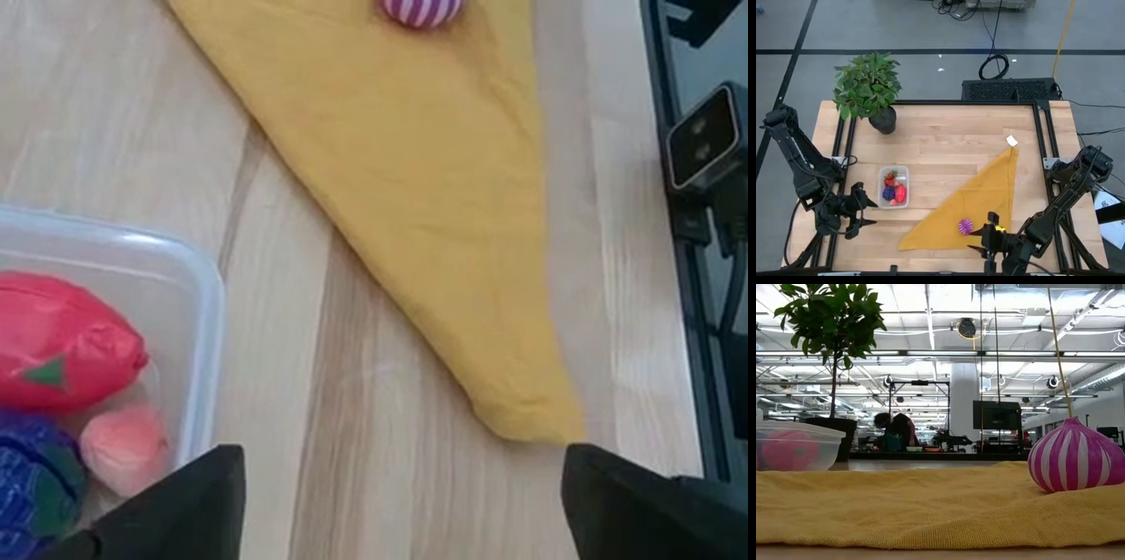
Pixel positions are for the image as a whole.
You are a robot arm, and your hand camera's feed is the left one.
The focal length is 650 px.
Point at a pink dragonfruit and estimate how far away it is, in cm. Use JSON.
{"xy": [26, 345], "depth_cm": 19.9}
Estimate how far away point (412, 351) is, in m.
0.28
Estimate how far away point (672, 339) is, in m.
0.32
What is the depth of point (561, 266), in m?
0.32
